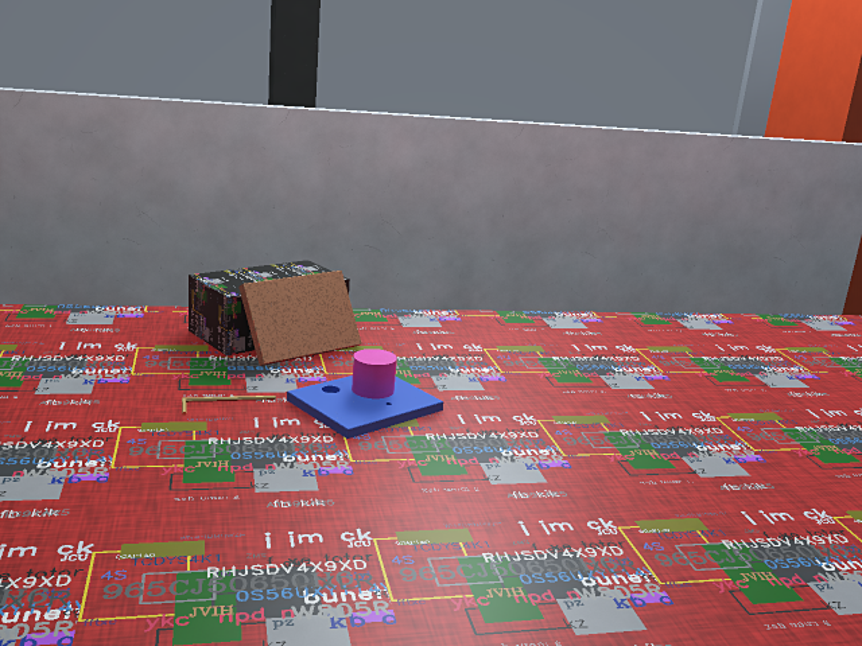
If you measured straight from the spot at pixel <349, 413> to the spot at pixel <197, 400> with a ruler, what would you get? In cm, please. 12.5
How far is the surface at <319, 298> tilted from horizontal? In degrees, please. 58
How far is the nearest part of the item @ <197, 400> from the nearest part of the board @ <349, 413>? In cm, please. 0.9
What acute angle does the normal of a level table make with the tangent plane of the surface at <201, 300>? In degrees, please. 0
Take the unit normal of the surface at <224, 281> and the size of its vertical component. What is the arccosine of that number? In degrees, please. 0
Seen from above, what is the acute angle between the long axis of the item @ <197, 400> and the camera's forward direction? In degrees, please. 73
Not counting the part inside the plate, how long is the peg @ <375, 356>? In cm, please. 3.0
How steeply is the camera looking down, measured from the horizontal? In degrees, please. 19
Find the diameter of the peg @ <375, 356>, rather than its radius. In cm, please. 3.6
